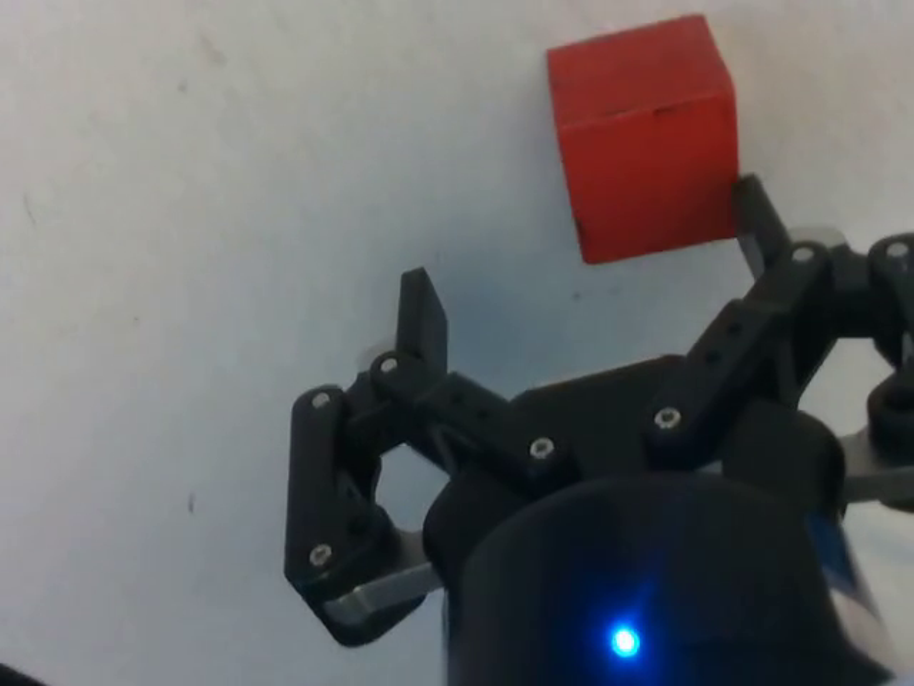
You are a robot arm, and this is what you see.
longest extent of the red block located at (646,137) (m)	0.068
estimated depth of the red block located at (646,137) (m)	0.240
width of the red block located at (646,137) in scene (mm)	47
